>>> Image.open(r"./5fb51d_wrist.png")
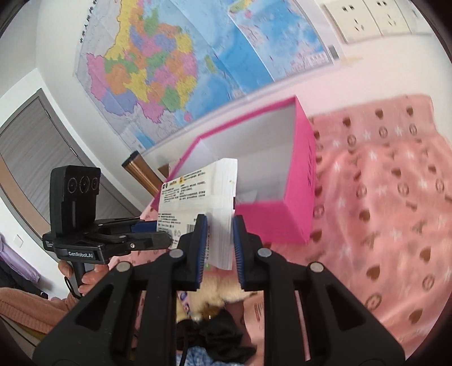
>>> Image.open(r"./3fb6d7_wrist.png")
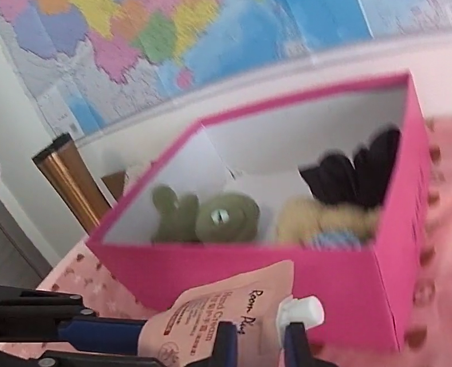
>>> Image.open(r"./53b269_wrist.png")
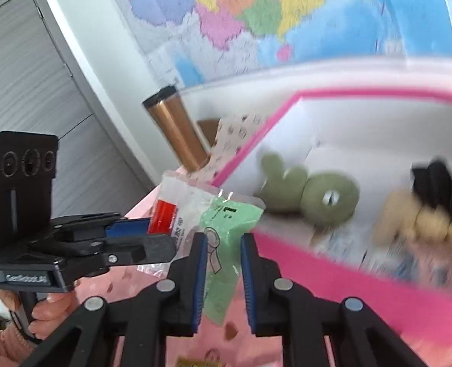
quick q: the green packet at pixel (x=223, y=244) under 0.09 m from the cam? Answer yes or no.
no
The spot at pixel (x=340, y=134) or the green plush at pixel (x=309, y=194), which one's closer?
the green plush at pixel (x=309, y=194)
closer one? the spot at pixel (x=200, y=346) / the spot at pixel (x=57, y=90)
the spot at pixel (x=200, y=346)
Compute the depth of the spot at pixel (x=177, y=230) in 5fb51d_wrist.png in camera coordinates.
0.16 m
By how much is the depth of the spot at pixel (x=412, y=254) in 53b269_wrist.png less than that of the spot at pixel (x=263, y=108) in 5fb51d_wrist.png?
0.17 m
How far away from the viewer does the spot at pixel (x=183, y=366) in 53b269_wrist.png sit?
0.18 m
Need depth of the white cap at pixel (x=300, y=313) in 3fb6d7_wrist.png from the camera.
0.12 m
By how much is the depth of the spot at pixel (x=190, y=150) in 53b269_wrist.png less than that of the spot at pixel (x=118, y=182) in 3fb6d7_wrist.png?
0.24 m
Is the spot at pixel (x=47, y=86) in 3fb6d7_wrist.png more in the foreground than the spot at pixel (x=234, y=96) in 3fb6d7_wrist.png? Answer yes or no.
no
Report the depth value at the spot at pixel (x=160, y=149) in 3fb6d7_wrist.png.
0.64 m
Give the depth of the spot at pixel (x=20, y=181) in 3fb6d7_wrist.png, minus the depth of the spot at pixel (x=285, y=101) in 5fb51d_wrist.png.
0.94 m
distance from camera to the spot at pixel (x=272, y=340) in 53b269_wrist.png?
0.19 m
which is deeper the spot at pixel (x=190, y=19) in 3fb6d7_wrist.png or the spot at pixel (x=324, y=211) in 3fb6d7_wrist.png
the spot at pixel (x=190, y=19) in 3fb6d7_wrist.png
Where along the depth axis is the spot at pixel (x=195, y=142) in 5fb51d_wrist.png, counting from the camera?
0.47 m
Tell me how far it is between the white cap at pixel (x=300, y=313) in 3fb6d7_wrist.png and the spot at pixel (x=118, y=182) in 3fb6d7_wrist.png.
0.69 m
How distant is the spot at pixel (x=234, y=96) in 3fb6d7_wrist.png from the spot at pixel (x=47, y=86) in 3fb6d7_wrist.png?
0.50 m
